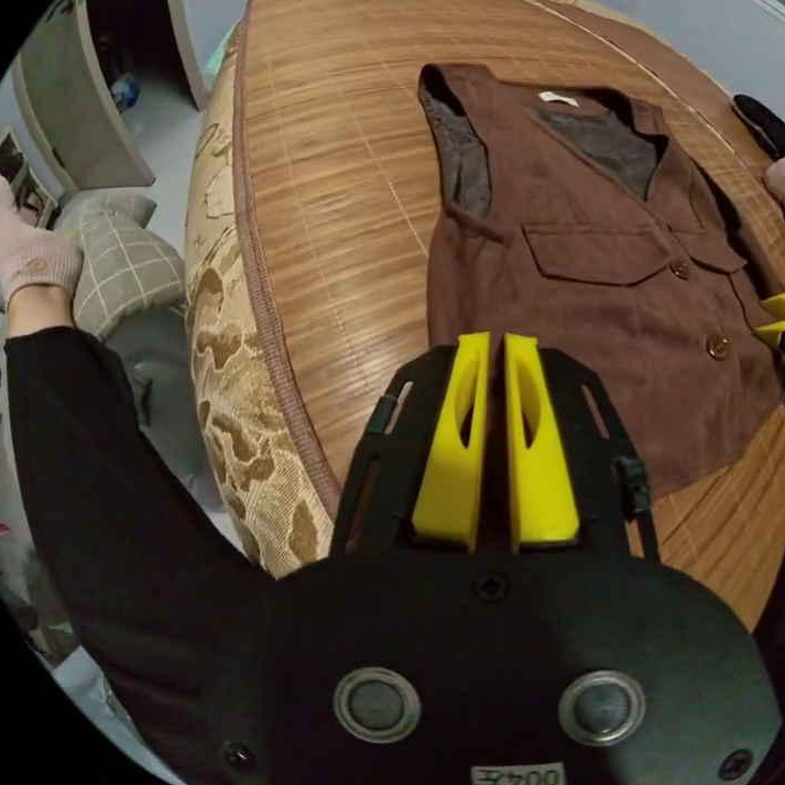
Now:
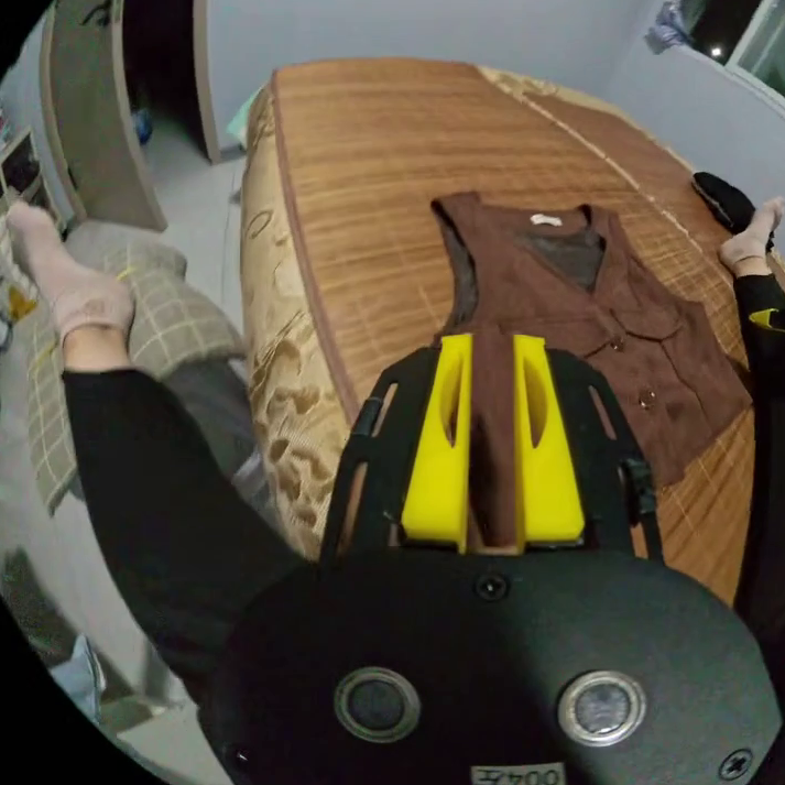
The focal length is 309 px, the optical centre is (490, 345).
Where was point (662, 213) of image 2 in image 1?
[705, 125]
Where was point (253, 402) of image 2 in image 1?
[188, 355]
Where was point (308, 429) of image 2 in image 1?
[227, 389]
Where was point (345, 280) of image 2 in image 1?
[288, 181]
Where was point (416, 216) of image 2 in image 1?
[396, 103]
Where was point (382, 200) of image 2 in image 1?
[352, 90]
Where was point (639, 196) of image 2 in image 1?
[678, 104]
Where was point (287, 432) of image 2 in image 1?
[209, 392]
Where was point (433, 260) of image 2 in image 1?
[414, 149]
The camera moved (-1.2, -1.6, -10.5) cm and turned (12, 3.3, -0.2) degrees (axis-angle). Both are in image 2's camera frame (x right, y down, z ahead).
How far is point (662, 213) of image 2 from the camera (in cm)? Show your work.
Same point in image 1: (705, 125)
Lens distortion: too large to triangulate
Estimated depth ~ 68.2 cm
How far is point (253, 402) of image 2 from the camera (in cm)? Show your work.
Same point in image 1: (188, 355)
Lens distortion: too large to triangulate
Estimated depth ~ 27.0 cm
